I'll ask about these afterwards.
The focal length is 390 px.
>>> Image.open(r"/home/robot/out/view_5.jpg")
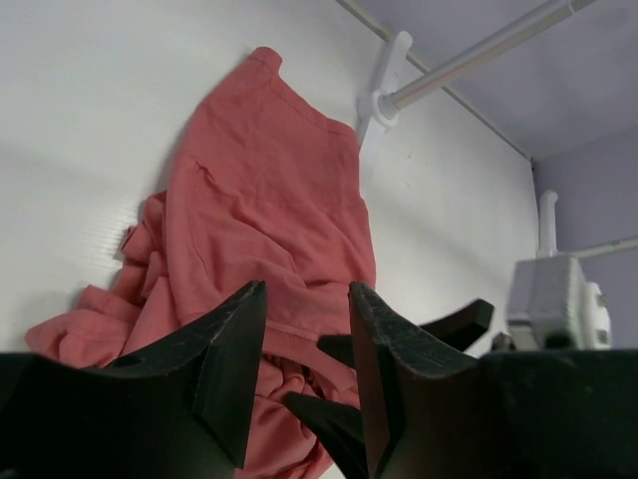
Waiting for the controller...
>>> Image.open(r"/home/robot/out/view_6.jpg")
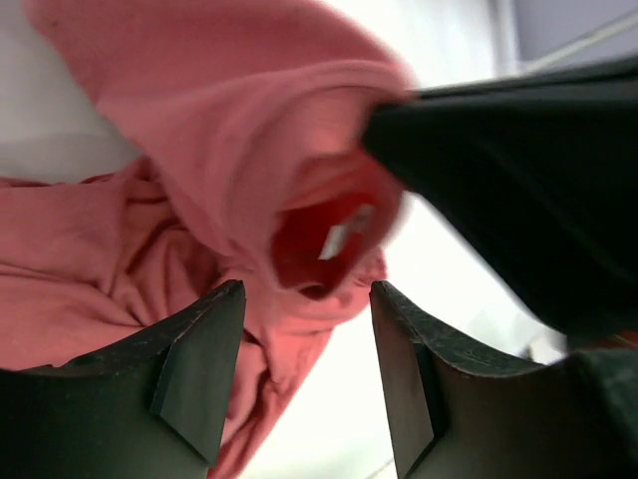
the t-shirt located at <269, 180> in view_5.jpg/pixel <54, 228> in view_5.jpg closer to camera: Pixel <54, 228> in view_5.jpg
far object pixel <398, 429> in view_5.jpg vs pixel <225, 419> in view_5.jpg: Pixel <225, 419> in view_5.jpg
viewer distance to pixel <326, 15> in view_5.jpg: 53.7 cm
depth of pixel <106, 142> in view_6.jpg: 22.2 cm
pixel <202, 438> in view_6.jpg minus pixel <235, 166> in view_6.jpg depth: -3.0 cm
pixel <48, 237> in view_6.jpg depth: 18.2 cm
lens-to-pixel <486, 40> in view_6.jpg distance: 67.8 cm
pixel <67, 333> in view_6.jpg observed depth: 18.2 cm
